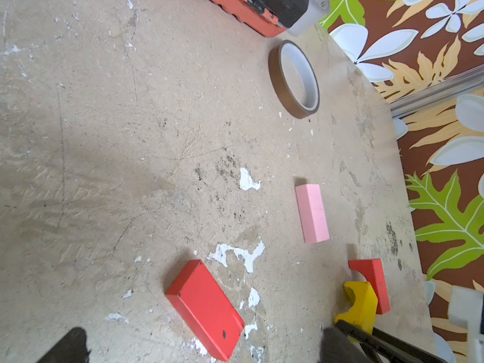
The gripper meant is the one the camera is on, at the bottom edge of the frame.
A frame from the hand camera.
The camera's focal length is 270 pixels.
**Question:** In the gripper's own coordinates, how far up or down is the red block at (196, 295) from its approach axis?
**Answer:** The gripper's vertical error to the red block at (196, 295), expressed in its own frame, is 0.048 metres down.

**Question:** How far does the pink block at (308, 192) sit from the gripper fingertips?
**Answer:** 0.239 metres.

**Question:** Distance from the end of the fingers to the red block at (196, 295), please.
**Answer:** The gap is 0.083 metres.

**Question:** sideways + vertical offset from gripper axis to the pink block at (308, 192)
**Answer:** Move 0.118 metres to the right and 0.046 metres down.

